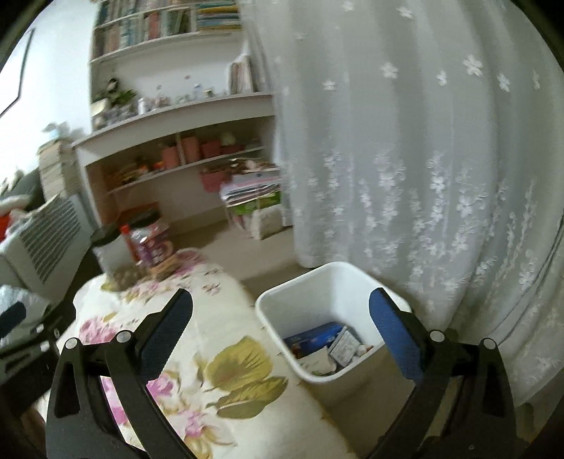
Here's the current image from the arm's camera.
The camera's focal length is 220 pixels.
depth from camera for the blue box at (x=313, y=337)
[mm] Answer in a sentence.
The camera sees the blue box at (x=313, y=337) at a depth of 463 mm.
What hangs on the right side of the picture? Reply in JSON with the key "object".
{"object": "curtain"}
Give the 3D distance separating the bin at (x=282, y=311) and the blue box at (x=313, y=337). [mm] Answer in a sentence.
The distance from the bin at (x=282, y=311) to the blue box at (x=313, y=337) is 110 mm.
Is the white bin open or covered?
Open
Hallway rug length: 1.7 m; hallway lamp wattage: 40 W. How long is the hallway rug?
The hallway rug is 1.7 m long.
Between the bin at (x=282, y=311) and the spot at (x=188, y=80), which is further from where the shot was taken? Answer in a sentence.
Comparing the bin at (x=282, y=311) and the spot at (x=188, y=80), the more distant object is the spot at (x=188, y=80).
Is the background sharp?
No, the shelves in the background look somewhat soft and blurry.
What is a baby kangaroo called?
A joey
